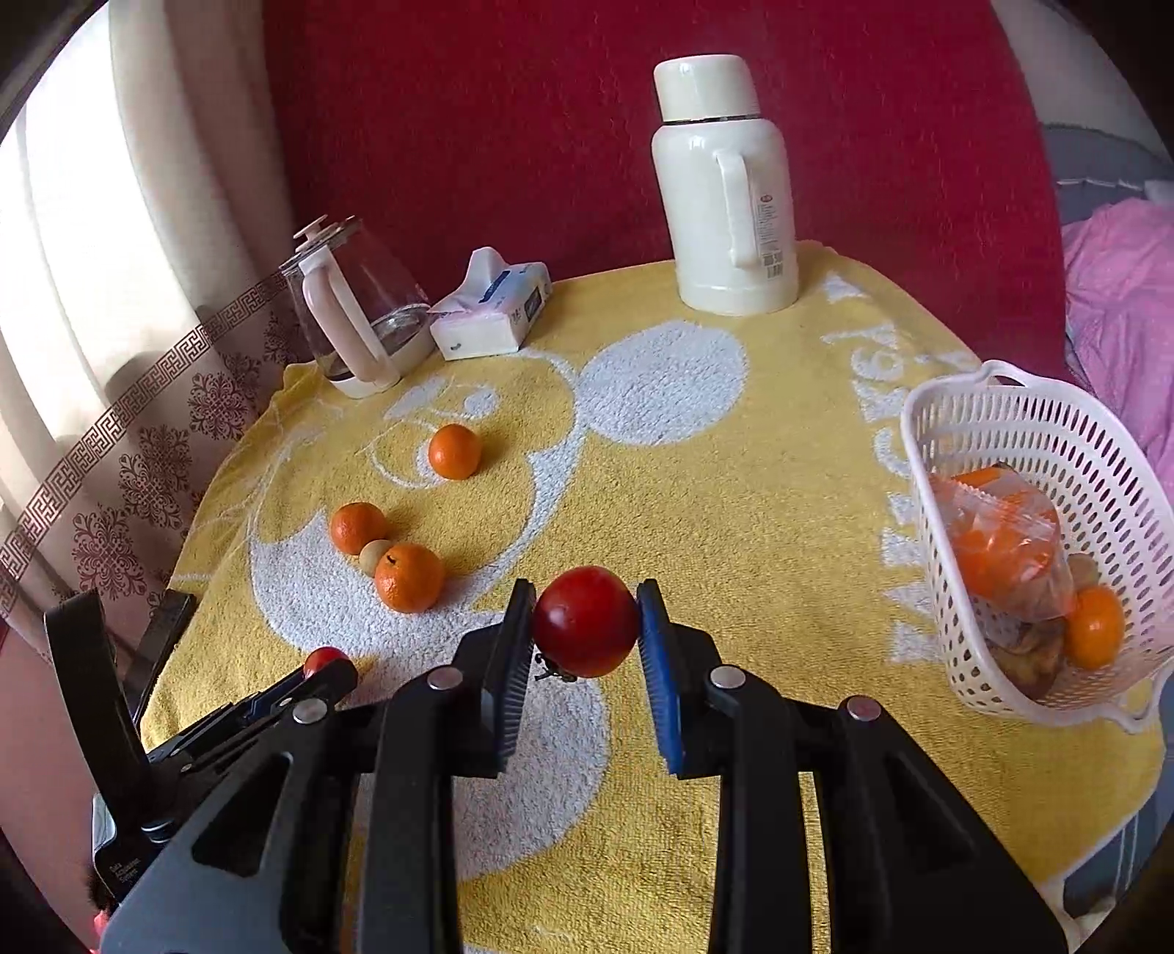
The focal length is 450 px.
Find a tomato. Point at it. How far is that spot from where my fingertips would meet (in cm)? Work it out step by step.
Where the fingertips would meet: at (585, 605), depth ≈ 12.9 cm
Tomato: at (585, 617), depth ≈ 10.7 cm
Ahead = object depth − fingertip depth = 10.7 − 12.9 = -2.2 cm
Right of the fingertips ≈ 0.0 cm
Down from the fingertips ≈ -0.3 cm
Total distance = √(ahead² + right² + down²) = √((-2.2)² + 0.0² + (-0.3)²) = 2.2 cm
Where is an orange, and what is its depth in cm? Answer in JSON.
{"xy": [409, 574], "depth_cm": 22.8}
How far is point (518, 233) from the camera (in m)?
0.767
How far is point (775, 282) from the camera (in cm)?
35.6
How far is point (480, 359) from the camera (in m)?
0.446
